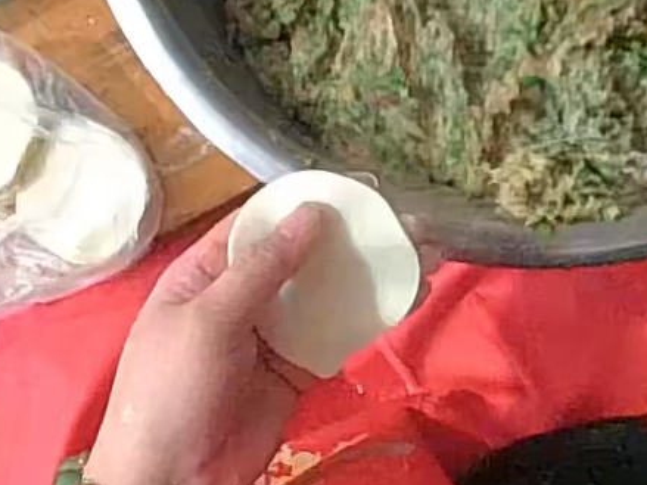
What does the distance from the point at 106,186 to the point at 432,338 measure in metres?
0.213

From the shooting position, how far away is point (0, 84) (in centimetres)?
52.8

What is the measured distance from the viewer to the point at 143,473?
11.77 inches

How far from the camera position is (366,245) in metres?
0.328

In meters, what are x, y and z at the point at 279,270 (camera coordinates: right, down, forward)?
(-0.017, 0.010, 0.309)

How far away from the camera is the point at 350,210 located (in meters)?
0.324

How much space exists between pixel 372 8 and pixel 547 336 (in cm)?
19.9

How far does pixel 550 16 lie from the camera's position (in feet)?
1.270

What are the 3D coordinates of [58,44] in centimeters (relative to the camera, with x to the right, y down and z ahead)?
(-15.4, -11.4, 48.9)

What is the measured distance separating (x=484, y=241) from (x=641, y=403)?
0.168m

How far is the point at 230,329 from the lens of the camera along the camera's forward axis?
0.991 ft

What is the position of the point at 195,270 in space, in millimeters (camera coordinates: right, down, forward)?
(-49, 11, 323)

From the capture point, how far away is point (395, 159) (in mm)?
387

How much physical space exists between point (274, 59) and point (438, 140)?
3.32 inches

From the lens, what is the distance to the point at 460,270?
0.495m

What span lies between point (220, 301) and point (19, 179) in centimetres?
22.7

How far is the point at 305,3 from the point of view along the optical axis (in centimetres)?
39.5
